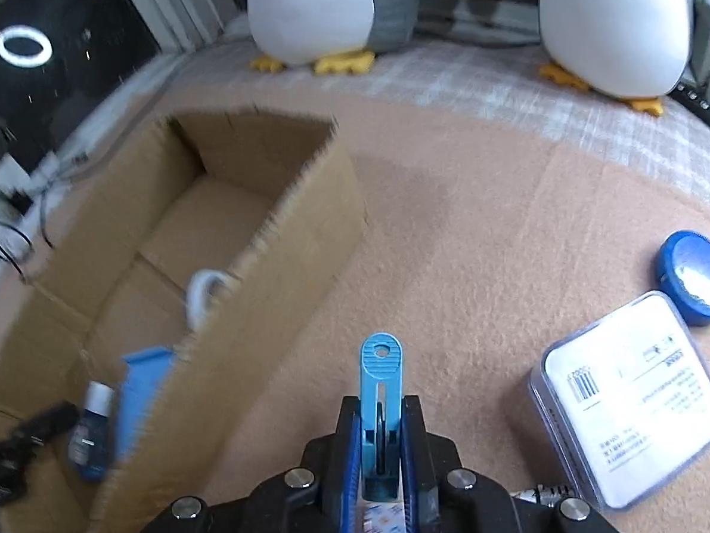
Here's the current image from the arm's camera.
Could a parallel gripper set to 0.029m close around the teal clip at (383, 360)? Yes or no? yes
how far away is the cardboard box at (257, 195) from the camera in this shot 0.218m.
From this vantage point, how far off is the teal clip at (383, 360)? Looks like 0.116m.
Estimate, in the real 3D scene, the distance from the cardboard box at (257, 195) to the teal clip at (383, 360). It's about 0.157m.
